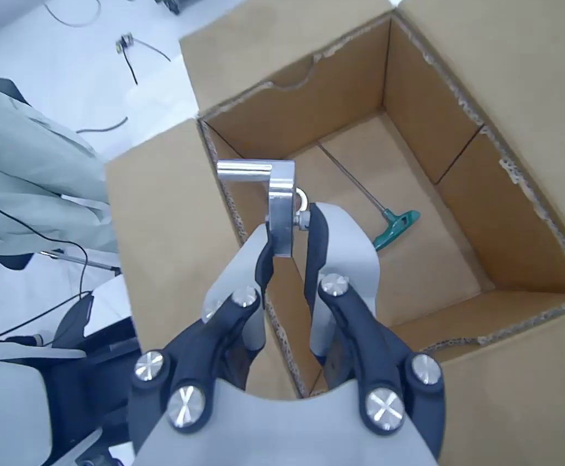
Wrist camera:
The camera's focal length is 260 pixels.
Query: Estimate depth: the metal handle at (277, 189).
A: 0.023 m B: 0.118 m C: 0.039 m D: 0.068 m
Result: B: 0.118 m
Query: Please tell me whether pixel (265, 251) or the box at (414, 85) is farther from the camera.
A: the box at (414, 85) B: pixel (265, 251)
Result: A: the box at (414, 85)
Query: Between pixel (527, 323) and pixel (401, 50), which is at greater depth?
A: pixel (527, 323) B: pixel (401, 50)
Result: B: pixel (401, 50)
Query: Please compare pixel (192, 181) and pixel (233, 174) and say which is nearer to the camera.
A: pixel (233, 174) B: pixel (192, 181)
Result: A: pixel (233, 174)
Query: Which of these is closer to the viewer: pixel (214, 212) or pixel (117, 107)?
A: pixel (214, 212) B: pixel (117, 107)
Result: A: pixel (214, 212)
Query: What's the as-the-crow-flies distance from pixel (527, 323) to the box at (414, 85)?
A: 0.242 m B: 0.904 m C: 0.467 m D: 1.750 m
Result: A: 0.242 m
